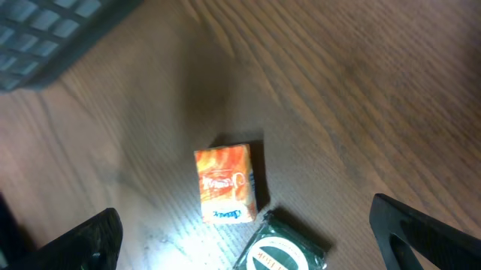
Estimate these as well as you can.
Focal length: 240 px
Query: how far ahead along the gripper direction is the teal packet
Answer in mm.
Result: 85 millimetres
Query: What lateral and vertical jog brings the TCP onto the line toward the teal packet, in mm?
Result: Right: 37 millimetres and down: 117 millimetres
